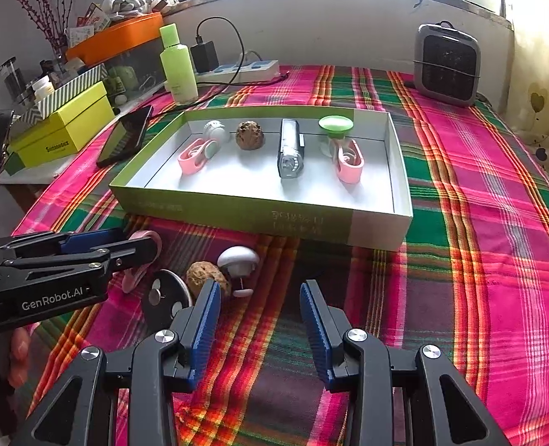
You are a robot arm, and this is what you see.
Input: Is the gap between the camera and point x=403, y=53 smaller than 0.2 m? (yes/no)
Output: no
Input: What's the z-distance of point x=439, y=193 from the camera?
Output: 0.191 m
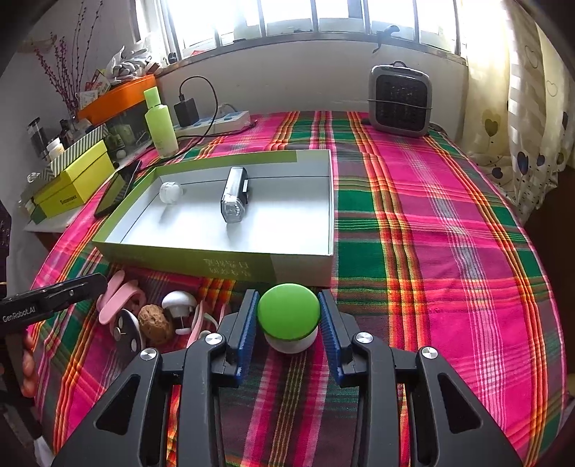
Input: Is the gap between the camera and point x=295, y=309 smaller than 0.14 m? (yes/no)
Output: yes
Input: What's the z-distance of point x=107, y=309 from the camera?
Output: 0.131 m
